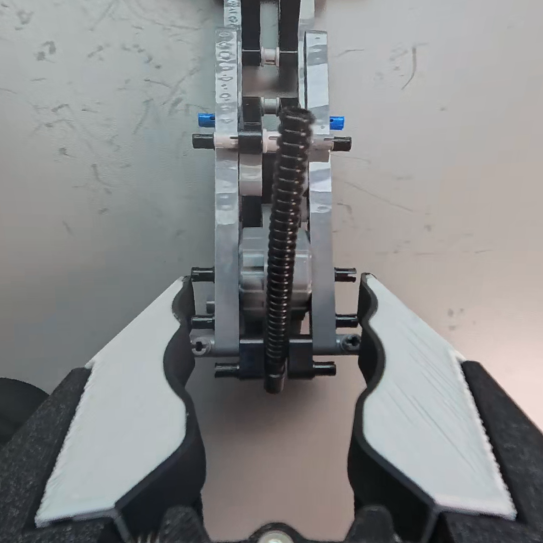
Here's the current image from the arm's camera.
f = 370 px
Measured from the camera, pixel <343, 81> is 0.19 m away.
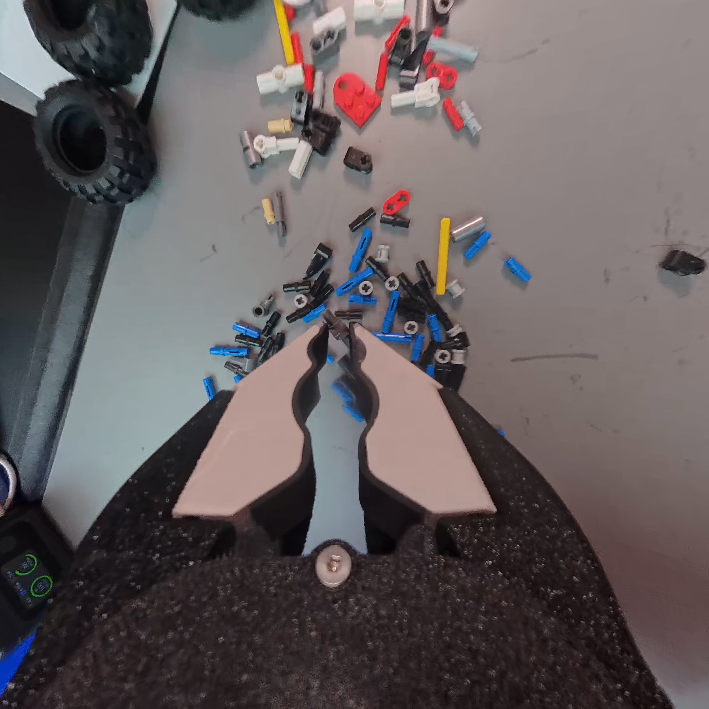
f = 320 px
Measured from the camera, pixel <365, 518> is 0.20 m away.
